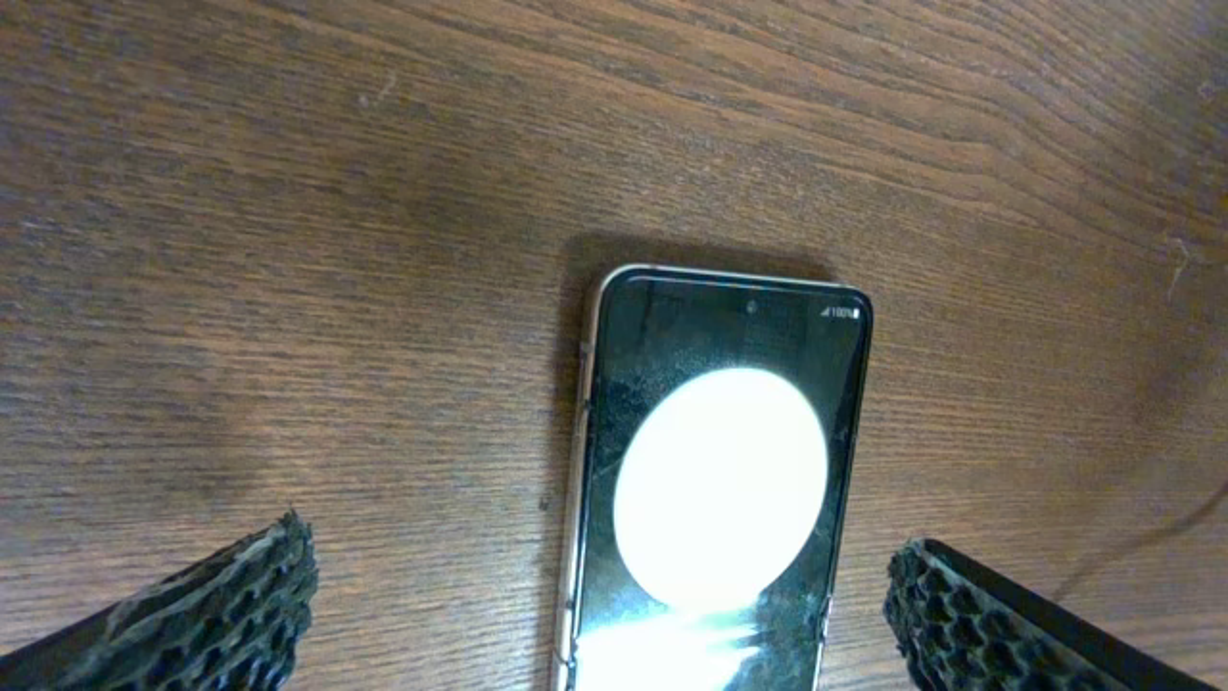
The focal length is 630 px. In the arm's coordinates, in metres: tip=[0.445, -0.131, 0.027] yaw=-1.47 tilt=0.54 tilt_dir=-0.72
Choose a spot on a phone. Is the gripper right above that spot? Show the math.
Phone: at (722, 354)
Spot straight below the gripper: (539, 494)
Error right in the image ≈ 0.037 m
Error up in the image ≈ 0.028 m
Image right, in the arm's axes = (cos(yaw), sin(yaw)) = (cos(-1.47), sin(-1.47)) = (0.101, -0.995)
Image up, in the arm's axes = (-sin(yaw), cos(yaw)) = (0.995, 0.101)
Move = error right × image right + error up × image up = 0.037 × (0.101, -0.995) + 0.028 × (0.995, 0.101) = (0.032, -0.034) m
Target = tip + move = (0.445, -0.131) + (0.032, -0.034) = (0.477, -0.165) m
Length of the move = √(0.032² + (-0.034)²) = 0.047 m
Lined up (within 0.02 m)? 0.047 ≥ 0.02, so no
